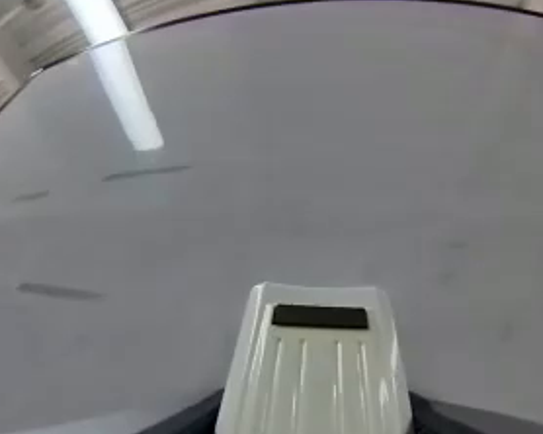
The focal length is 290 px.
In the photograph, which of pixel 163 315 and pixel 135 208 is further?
pixel 135 208

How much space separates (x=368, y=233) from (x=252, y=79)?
0.676 ft

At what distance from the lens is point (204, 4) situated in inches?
63.65

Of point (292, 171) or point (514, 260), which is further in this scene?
point (292, 171)

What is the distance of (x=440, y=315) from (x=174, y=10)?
2.168 meters

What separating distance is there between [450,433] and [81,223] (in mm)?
263

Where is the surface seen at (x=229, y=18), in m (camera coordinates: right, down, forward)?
(-0.072, -0.310, 0.422)

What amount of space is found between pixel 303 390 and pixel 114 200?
20.8 cm

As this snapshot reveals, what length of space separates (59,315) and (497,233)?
282mm

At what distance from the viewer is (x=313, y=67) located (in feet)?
0.901

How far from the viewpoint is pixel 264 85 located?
0.272 meters

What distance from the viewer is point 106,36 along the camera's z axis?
1.389 m

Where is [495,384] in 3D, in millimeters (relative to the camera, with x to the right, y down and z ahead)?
(99, 75, 97)

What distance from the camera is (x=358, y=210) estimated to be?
16.9cm

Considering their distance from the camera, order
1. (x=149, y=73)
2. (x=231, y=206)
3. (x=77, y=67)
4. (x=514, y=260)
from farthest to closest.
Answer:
(x=77, y=67) > (x=149, y=73) > (x=231, y=206) > (x=514, y=260)

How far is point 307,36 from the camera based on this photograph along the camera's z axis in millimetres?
324

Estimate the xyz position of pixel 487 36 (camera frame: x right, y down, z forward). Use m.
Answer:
(0.251, -0.226, 0.270)

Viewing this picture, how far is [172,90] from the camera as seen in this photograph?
1.015 ft

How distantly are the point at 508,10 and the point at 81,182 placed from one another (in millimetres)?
610

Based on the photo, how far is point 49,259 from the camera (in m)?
0.209

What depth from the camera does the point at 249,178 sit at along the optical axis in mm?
203

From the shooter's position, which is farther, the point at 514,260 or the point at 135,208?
the point at 135,208

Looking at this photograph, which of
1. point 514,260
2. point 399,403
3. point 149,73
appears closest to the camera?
point 399,403
